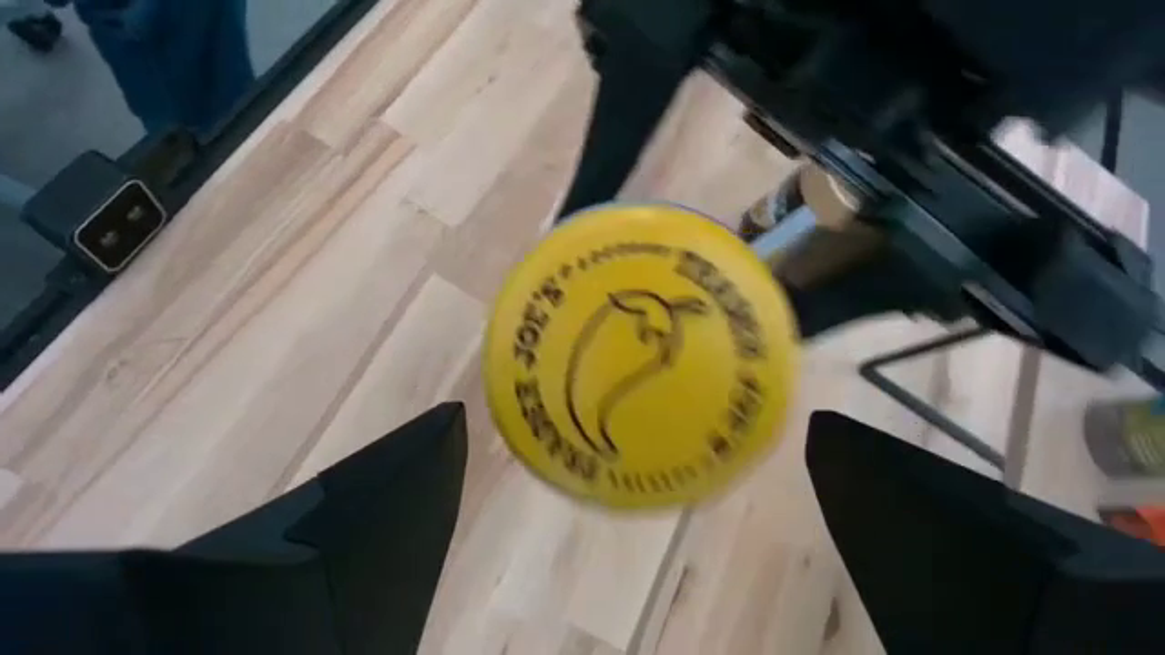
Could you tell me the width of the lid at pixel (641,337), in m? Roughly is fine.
0.05
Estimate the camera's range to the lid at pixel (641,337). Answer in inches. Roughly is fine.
3
